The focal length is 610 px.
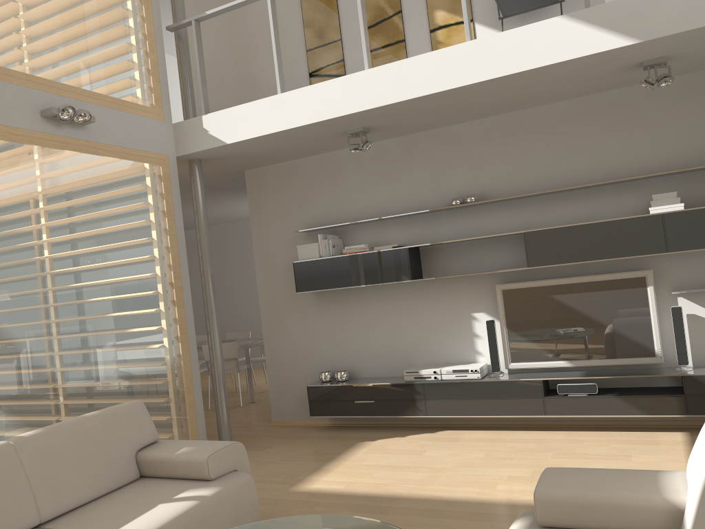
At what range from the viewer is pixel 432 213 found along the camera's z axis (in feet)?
18.4

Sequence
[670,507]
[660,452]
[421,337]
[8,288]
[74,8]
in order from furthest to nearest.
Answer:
[421,337], [74,8], [660,452], [8,288], [670,507]

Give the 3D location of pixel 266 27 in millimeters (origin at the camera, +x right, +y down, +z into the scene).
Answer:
(-886, -2445, 6313)

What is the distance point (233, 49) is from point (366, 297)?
301 centimetres

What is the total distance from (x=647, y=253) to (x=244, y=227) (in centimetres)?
781

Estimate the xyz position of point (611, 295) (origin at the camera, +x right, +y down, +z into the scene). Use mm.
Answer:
(2063, 245, 4873)

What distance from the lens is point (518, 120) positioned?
17.2 feet

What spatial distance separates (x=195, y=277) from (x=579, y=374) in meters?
8.31

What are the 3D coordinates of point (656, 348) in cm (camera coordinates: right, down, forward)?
(236, 65, 474)

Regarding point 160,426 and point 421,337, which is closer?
point 160,426

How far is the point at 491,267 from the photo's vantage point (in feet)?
17.6

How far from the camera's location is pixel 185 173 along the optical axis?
20.7 ft

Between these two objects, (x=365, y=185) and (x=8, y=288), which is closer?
(x=8, y=288)

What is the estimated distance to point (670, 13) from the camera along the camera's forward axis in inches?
147

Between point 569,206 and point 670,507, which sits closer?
point 670,507

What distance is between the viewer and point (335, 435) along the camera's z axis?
18.6ft

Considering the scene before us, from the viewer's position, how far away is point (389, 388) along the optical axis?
18.1ft

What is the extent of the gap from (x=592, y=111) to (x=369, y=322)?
2714mm

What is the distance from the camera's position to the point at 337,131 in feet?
17.2

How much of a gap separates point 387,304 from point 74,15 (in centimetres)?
354

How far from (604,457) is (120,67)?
477 centimetres

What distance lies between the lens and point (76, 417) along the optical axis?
3.39 metres

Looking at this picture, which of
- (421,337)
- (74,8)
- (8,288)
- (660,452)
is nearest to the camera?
(8,288)
